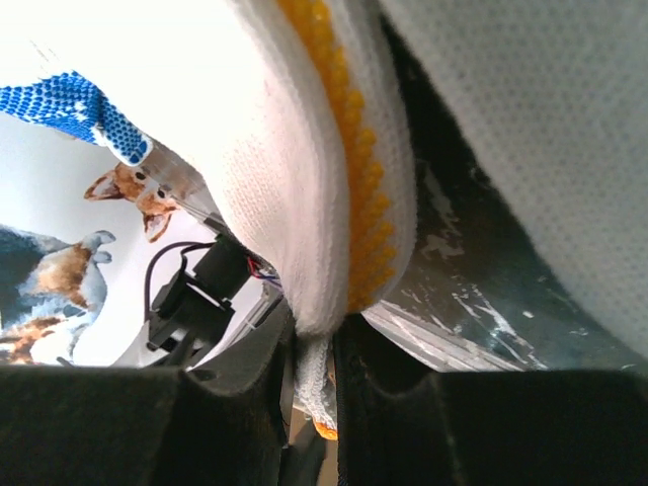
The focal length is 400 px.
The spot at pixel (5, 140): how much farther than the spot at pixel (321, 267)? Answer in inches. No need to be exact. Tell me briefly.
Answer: Something like 20 inches.
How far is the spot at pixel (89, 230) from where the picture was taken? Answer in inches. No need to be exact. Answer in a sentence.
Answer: It's 27 inches away.
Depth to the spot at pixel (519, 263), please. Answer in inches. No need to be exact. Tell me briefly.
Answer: Estimated at 3 inches.
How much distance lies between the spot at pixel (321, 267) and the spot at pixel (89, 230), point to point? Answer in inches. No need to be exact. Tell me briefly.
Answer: Close to 29 inches.
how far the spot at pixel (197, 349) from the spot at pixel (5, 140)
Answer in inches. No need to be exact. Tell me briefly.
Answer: Somewhere around 19 inches.
